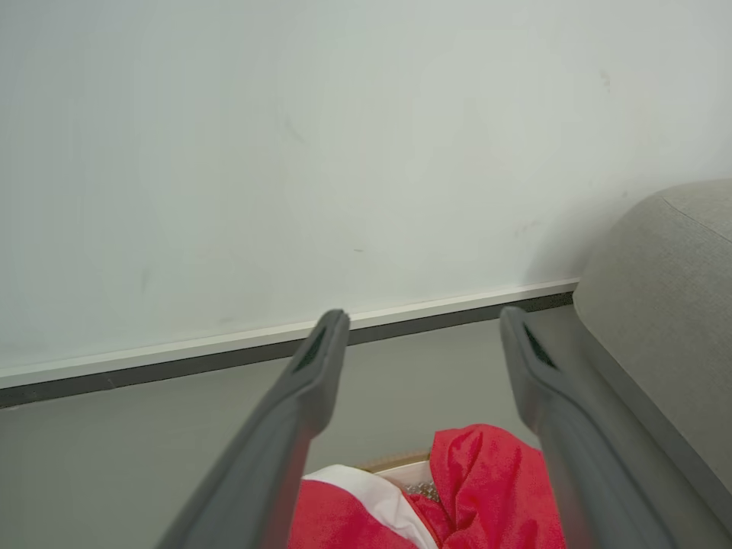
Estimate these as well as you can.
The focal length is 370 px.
How far back from the lens is the clothing seen at x=490, y=473? A rough figure will do.
33 centimetres
am i right that pixel x=605, y=361 is further from camera than pixel x=588, y=44
Yes or no?
yes
Camera-to-pixel x=17, y=380 range? A rough figure will do.
56 centimetres
